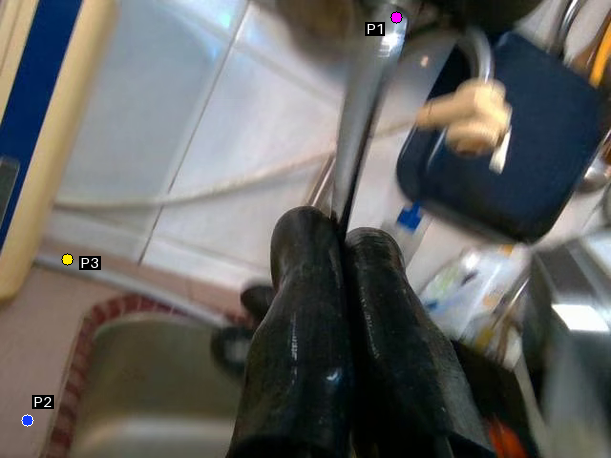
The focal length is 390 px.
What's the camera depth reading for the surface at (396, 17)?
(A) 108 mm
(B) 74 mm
(B) 74 mm
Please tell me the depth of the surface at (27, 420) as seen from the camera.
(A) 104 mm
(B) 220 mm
(B) 220 mm
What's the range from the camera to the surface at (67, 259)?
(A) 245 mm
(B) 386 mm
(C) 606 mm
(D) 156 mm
(B) 386 mm
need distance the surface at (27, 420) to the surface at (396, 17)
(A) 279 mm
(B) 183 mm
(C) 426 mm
(A) 279 mm
